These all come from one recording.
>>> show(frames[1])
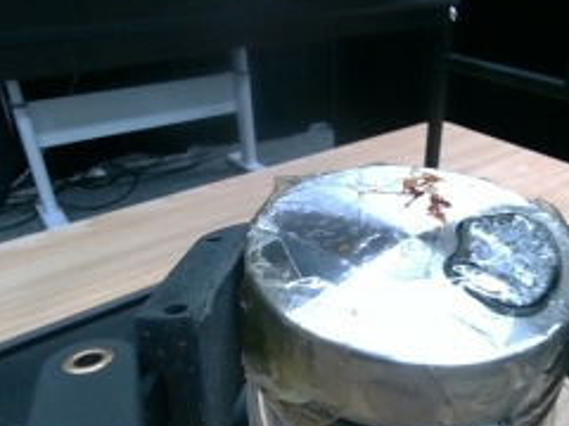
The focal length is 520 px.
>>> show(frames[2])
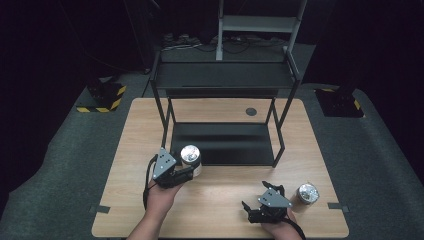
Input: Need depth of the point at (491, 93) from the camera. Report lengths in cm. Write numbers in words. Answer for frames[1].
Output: One hundred eighteen centimetres
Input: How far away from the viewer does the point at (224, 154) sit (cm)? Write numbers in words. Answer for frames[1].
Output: Two hundred thirty-two centimetres
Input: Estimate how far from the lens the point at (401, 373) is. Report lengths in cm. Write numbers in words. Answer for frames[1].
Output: Six centimetres
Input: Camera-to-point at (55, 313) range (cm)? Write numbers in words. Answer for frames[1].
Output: Thirty-eight centimetres
